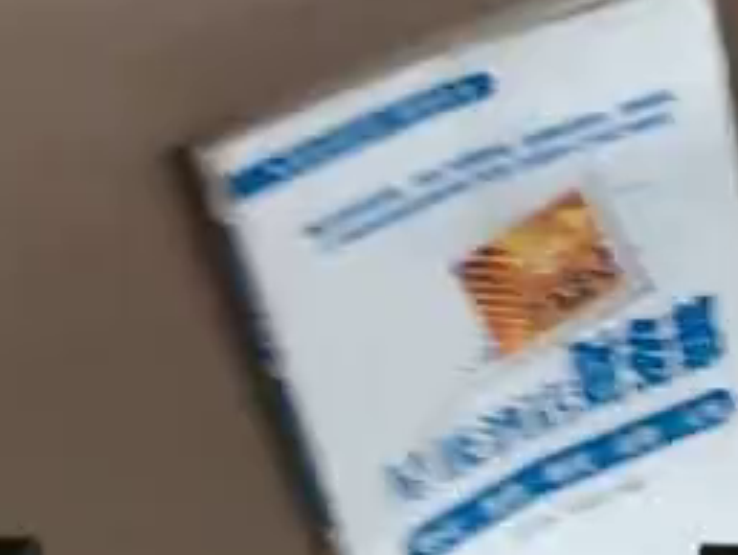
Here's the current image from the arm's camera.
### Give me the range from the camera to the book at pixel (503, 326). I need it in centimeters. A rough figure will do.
36 centimeters

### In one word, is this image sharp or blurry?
Blurry

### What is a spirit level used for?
It is used to check whether a surface is perfectly horizontal or vertical.

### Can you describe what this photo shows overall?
A flat, mostly white item that looks like a book or box lies tilted on a plain brownish surface. Its front has blue bands, blurry blue lettering and a small orange picture. Small dark shapes show at the bottom corners of the frame.

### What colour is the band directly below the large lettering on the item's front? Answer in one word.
Blue

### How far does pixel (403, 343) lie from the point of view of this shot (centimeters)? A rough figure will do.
35 centimeters

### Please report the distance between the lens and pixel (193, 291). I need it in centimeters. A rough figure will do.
34 centimeters

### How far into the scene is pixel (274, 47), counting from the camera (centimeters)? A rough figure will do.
34 centimeters

